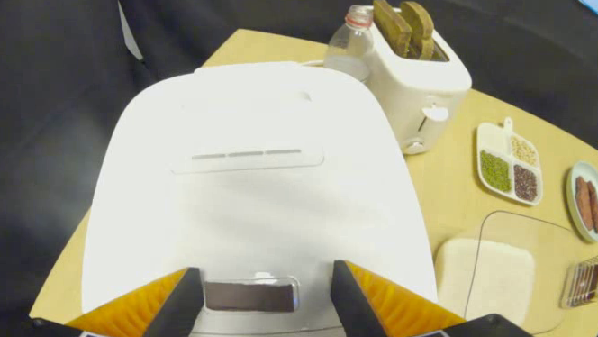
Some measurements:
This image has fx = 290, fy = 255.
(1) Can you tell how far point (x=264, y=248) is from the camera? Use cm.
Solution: 17.1 centimeters
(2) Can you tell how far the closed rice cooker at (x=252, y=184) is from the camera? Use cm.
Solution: 19.7 centimeters
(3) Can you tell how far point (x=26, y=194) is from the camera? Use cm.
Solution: 51.2 centimeters
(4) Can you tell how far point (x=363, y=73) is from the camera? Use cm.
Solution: 40.2 centimeters
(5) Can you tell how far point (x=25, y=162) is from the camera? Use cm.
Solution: 49.0 centimeters
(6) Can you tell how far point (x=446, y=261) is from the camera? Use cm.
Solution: 34.3 centimeters
